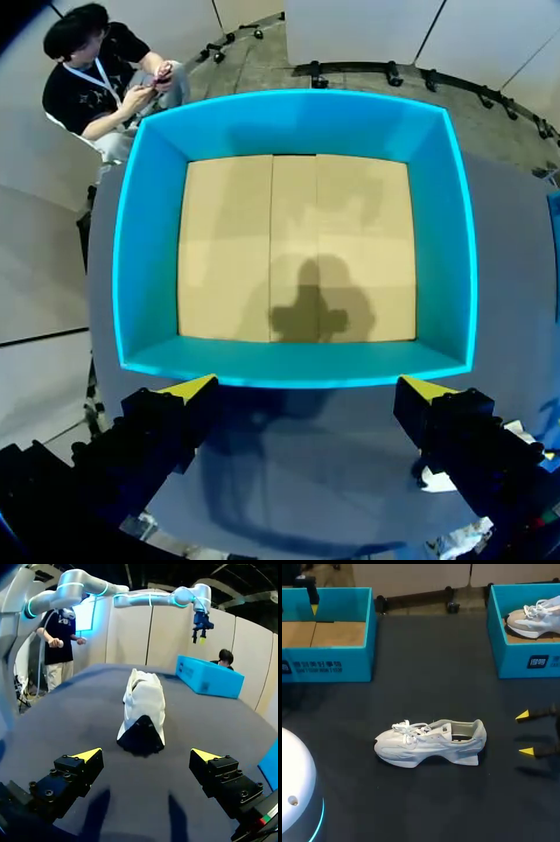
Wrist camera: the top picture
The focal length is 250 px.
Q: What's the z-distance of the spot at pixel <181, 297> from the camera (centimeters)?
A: 35.7 centimetres
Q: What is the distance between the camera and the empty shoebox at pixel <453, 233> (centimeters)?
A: 21.6 centimetres
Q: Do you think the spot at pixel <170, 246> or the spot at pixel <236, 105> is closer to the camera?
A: the spot at pixel <236, 105>
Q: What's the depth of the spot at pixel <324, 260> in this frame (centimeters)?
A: 33.5 centimetres
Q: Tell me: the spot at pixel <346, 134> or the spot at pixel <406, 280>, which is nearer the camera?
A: the spot at pixel <346, 134>
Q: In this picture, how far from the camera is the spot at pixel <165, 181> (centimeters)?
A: 30.5 centimetres
